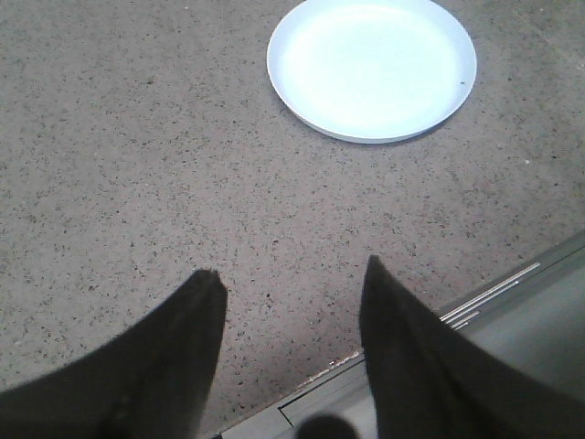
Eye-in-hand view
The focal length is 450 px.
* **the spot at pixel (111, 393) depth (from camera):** 2.6 in
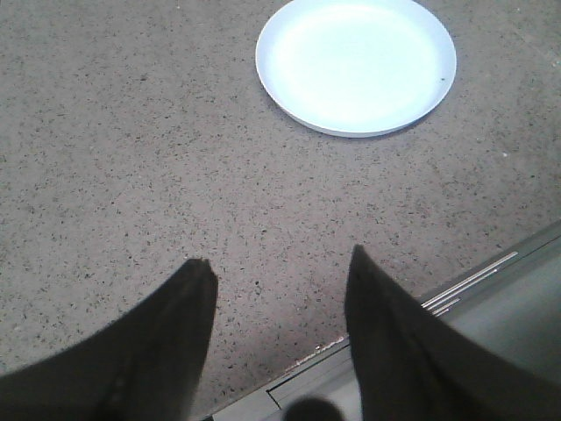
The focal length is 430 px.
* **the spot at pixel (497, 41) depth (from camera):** 16.7 in
